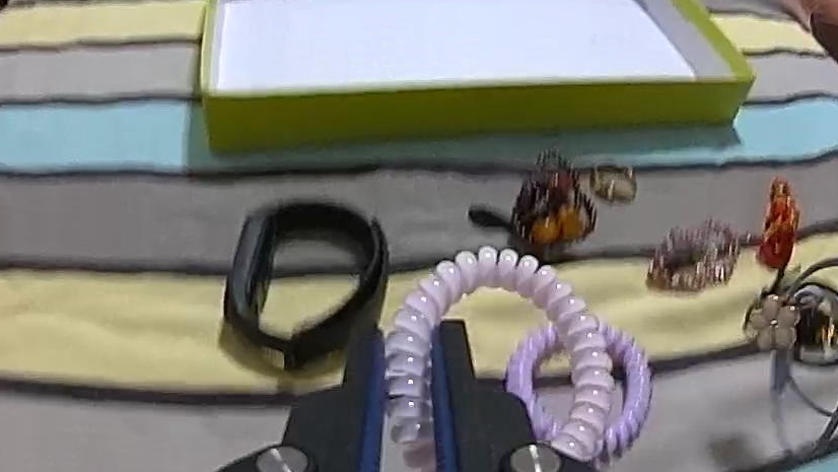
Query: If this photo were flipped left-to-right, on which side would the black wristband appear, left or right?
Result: right
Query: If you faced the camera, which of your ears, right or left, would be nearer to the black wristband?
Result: right
